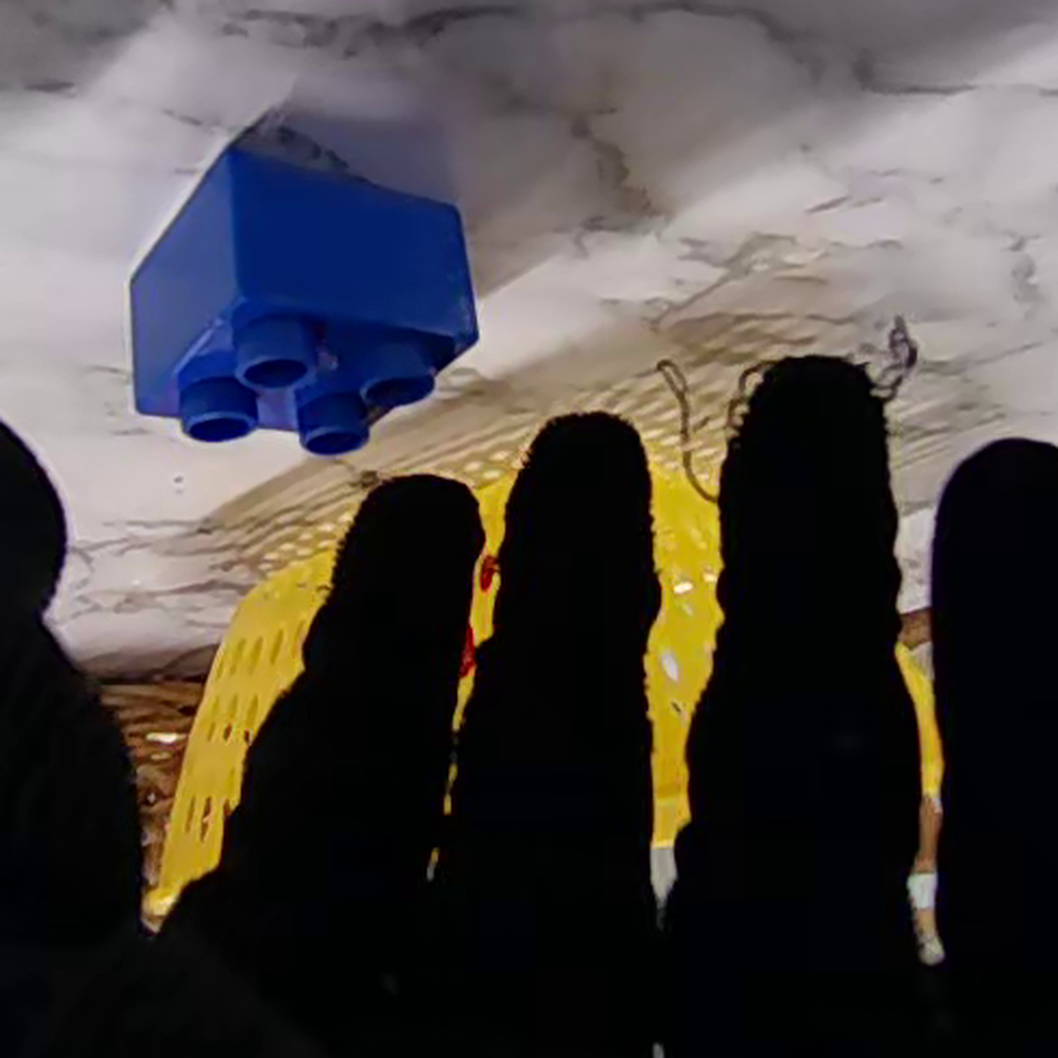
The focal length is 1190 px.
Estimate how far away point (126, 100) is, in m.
0.123
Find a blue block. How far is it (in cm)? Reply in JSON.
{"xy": [302, 285], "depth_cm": 12.9}
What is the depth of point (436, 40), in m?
0.122
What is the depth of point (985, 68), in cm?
14.0
